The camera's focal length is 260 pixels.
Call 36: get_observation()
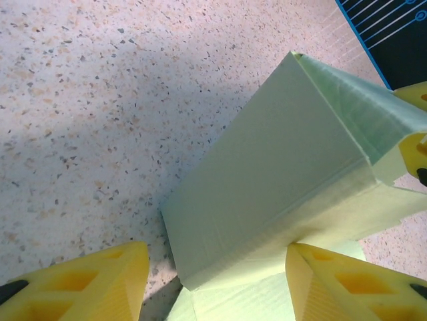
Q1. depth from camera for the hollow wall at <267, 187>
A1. approx. 8.4 centimetres

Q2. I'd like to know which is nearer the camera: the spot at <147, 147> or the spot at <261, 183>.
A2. the spot at <261, 183>

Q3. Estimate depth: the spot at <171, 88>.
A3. approx. 18.0 centimetres

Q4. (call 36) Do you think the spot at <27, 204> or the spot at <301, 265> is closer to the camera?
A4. the spot at <301, 265>

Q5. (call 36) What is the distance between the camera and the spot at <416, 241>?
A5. approx. 34.0 centimetres

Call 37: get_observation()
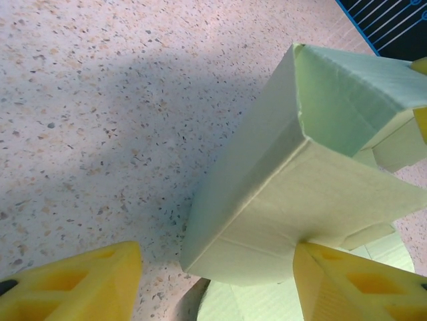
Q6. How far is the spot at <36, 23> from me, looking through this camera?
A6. approx. 15.3 centimetres

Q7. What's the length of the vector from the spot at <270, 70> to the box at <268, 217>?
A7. approx. 22.7 centimetres

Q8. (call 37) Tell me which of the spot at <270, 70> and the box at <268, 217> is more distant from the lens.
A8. the spot at <270, 70>

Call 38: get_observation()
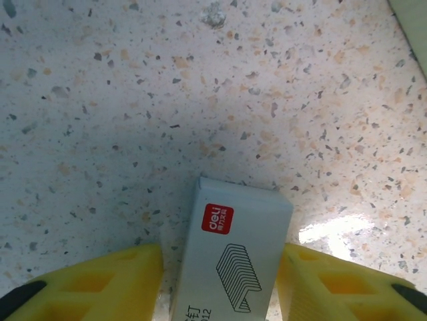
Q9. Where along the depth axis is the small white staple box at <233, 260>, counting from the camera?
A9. approx. 8.4 centimetres

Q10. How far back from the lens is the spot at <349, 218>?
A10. approx. 9.7 centimetres

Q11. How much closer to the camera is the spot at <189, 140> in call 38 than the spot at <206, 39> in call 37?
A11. 14.8 centimetres

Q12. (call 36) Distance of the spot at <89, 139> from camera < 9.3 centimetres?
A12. nope

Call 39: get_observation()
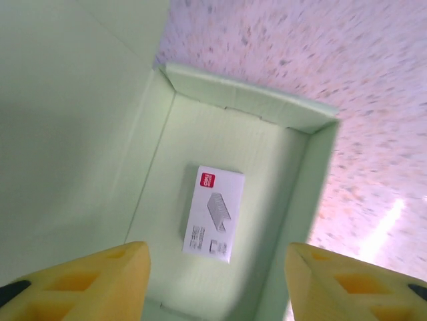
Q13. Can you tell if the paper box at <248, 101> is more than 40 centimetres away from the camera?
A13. nope

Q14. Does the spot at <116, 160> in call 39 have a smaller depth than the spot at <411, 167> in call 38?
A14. nope

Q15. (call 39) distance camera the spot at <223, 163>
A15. approx. 18.0 centimetres

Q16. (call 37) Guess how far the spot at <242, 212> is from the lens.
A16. approx. 8.2 centimetres

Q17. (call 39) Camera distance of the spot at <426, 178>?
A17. approx. 17.1 centimetres

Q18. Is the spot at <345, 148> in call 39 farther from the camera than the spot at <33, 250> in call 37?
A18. yep

